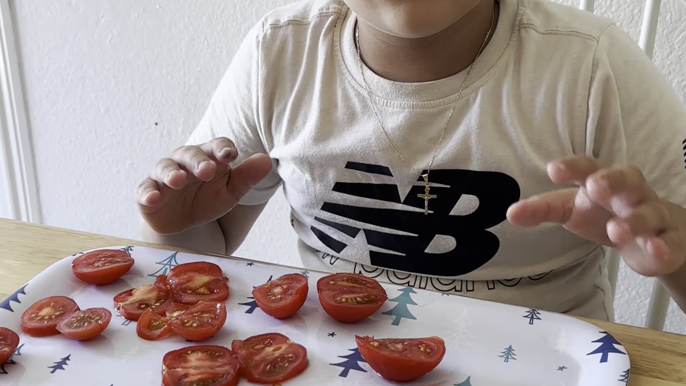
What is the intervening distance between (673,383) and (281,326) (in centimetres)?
28

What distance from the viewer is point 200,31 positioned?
3.94 ft

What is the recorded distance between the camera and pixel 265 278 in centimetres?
57

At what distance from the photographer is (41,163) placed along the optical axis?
4.91ft

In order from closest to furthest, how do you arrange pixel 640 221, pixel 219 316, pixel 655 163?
pixel 640 221, pixel 219 316, pixel 655 163

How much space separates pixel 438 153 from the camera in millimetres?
681

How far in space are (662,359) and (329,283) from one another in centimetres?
26

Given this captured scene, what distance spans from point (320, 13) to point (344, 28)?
0.12 ft

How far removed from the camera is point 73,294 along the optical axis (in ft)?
1.84

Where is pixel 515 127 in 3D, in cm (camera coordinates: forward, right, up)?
(66, 18, 7)

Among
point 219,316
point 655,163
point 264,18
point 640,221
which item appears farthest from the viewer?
point 264,18

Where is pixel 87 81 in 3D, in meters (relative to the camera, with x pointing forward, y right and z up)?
(1.35, -0.53, 0.23)

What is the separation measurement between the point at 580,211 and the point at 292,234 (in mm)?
878

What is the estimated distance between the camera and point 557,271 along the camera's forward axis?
727mm

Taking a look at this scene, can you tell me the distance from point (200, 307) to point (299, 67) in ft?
1.08

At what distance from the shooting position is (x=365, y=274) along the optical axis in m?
0.72

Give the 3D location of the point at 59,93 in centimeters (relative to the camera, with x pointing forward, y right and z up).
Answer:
(139, -60, 21)

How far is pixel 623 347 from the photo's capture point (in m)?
0.48

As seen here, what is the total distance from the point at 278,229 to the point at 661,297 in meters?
0.74

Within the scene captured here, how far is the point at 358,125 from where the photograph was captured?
27.9 inches

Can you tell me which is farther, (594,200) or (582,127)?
(582,127)

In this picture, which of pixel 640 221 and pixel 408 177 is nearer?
pixel 640 221

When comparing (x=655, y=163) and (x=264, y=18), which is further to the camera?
(x=264, y=18)
